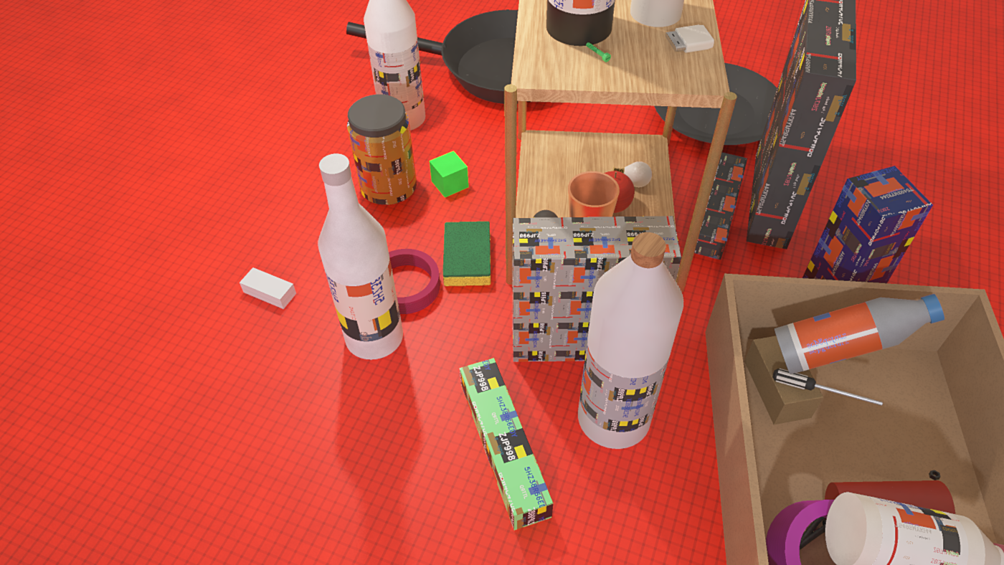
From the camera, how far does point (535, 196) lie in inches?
46.03

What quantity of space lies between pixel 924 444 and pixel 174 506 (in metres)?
0.87

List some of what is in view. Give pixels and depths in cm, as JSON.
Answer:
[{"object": "bottle", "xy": [358, 267], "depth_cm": 86.8}]

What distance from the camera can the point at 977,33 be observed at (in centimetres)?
145.0

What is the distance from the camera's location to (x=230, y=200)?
119.2 centimetres

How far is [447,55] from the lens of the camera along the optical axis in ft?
4.48

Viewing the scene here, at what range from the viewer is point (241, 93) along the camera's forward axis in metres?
1.36

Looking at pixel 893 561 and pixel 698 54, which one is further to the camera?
pixel 698 54

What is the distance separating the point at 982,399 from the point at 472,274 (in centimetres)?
62.7

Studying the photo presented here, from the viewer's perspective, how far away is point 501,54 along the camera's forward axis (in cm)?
141.4

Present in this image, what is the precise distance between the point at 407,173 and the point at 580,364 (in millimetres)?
387

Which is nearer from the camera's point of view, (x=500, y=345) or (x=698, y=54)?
(x=698, y=54)

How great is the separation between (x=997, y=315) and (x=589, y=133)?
62.9 cm

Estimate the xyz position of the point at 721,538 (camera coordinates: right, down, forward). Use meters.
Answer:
(0.240, 0.279, 0.856)

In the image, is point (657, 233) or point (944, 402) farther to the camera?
point (944, 402)

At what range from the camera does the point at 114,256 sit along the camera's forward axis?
1122 mm

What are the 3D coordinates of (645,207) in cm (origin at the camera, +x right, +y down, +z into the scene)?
(21.1, -11.0, 115.2)

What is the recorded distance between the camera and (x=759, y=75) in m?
1.34
